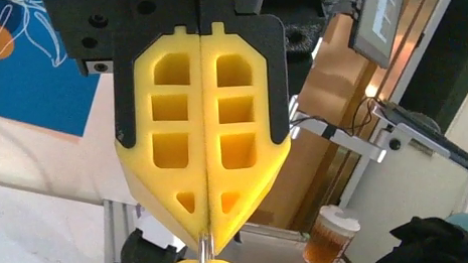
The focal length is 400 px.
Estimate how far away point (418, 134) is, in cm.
56.5
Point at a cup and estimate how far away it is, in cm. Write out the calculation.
Position in the image: (333, 232)
Edges: (313, 228), (345, 249)
Apparent span = √((345 - 313)² + (249 - 228)²) = 38 px
True span ≈ 7.8 cm
Depth = focal length × true span / apparent span = 400 × 7.8 / 38 = 82.1 cm
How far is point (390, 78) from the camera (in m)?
1.083
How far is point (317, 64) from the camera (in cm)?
94.3
